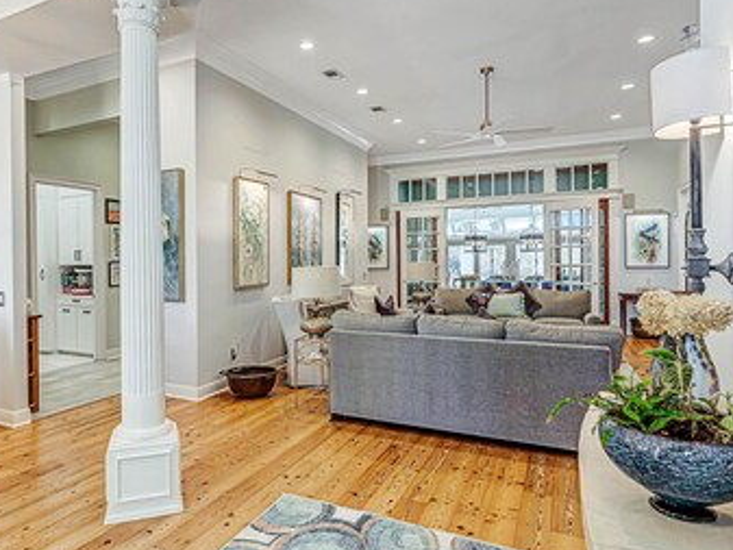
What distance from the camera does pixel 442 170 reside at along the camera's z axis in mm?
8890

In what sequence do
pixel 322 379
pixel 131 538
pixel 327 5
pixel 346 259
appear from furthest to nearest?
pixel 346 259 → pixel 322 379 → pixel 327 5 → pixel 131 538

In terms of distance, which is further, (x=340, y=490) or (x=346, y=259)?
(x=346, y=259)

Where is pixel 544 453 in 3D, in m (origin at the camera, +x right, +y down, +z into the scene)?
(1.16, 1.19, 3.59)

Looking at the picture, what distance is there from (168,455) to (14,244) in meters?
2.39

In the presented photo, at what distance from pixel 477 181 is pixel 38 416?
7161 mm

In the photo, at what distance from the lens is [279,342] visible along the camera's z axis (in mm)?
5783

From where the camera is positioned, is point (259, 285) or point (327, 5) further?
point (259, 285)

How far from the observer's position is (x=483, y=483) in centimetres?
308

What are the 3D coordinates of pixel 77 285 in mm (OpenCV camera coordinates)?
(-4015, 136, 6587)

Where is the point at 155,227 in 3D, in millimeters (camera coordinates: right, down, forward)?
(-1151, -263, 2609)

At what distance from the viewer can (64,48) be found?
3.27m

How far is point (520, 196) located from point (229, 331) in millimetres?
5507

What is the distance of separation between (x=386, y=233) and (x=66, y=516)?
23.4 feet

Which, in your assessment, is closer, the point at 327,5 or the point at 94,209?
the point at 327,5

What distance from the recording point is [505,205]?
8552 mm

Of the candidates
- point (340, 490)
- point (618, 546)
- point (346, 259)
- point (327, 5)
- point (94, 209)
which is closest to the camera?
point (618, 546)

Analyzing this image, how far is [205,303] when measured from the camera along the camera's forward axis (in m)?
4.58

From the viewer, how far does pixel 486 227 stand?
344 inches

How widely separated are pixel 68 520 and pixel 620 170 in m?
8.09

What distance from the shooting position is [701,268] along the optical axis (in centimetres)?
171

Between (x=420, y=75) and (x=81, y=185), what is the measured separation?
4094 millimetres

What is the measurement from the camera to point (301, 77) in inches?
207
